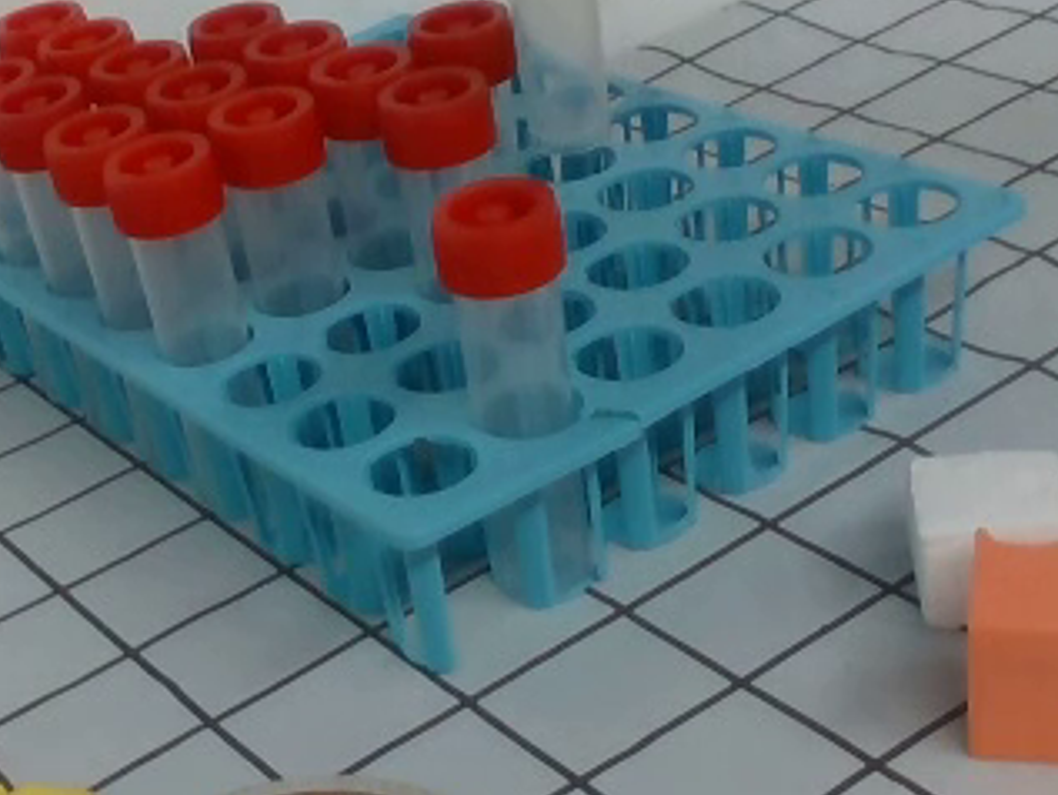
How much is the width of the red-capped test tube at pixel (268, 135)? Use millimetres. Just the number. 26
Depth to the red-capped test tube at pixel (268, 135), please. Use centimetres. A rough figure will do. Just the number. 52
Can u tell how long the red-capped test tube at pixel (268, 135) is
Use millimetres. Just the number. 60
